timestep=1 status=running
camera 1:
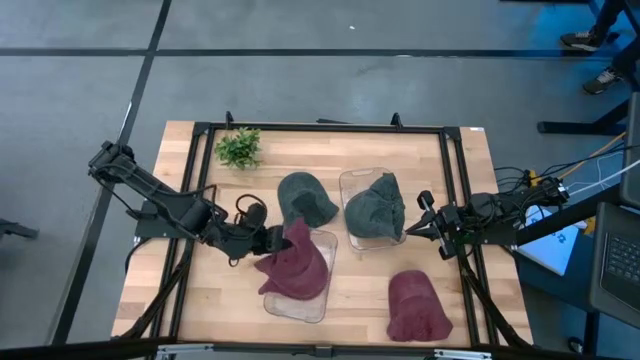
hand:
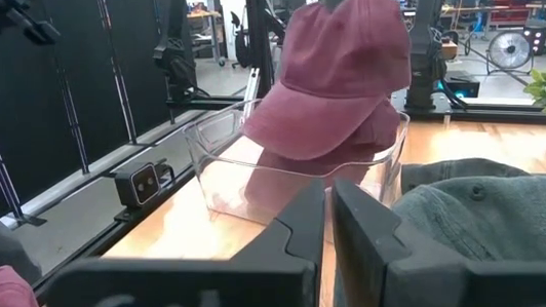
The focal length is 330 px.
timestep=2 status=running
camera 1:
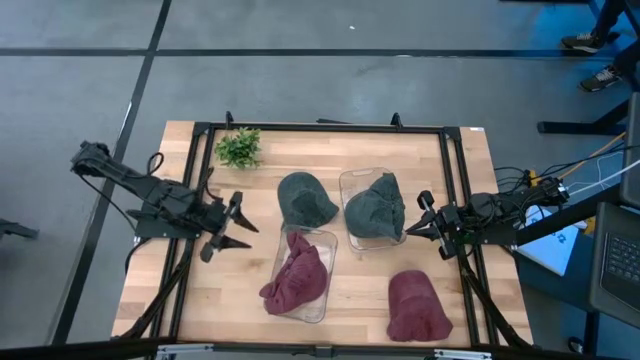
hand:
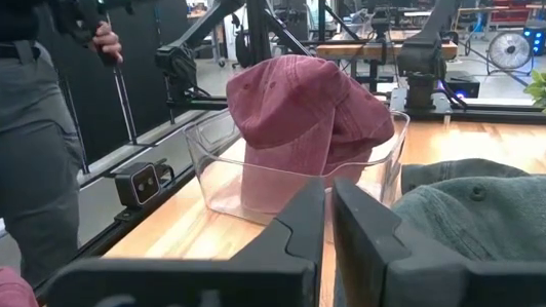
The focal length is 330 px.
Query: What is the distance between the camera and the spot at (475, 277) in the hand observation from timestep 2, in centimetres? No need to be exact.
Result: 3 centimeters
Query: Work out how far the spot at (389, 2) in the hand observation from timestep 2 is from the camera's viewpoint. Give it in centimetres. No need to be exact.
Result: 49 centimeters
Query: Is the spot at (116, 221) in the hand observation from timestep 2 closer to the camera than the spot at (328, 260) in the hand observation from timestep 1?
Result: no
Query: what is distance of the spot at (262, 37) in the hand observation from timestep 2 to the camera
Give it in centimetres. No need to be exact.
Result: 76 centimeters
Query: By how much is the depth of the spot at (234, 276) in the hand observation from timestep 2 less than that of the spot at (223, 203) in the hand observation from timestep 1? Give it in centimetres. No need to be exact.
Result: 40 centimeters
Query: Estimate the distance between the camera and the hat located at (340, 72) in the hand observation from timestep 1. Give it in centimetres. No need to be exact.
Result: 33 centimeters
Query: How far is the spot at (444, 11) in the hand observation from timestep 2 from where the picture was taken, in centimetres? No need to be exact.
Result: 64 centimeters
